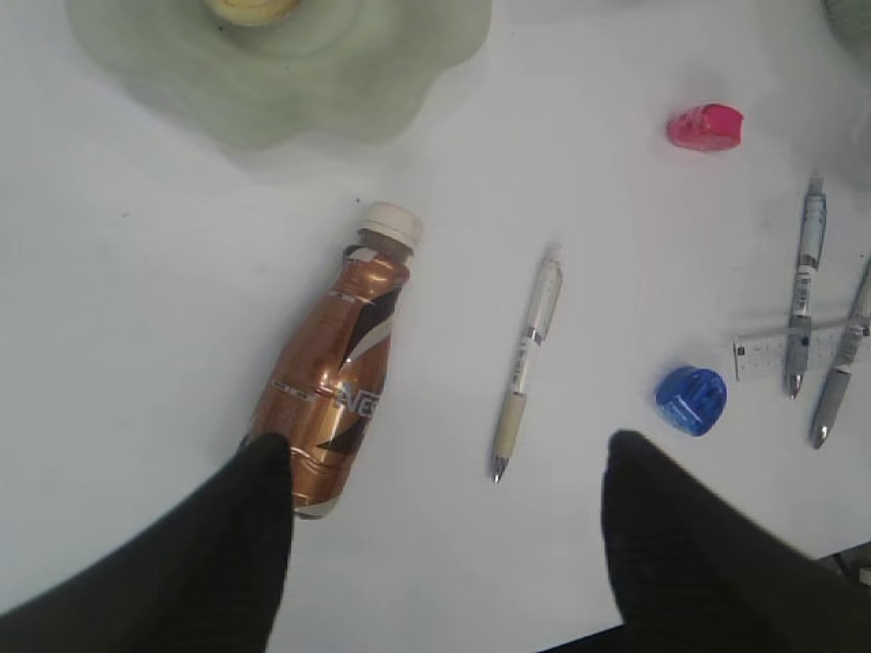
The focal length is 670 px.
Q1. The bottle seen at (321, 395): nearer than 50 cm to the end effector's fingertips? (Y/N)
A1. Y

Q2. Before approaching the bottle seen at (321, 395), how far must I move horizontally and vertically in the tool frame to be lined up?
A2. 5.9 cm left, 8.6 cm down

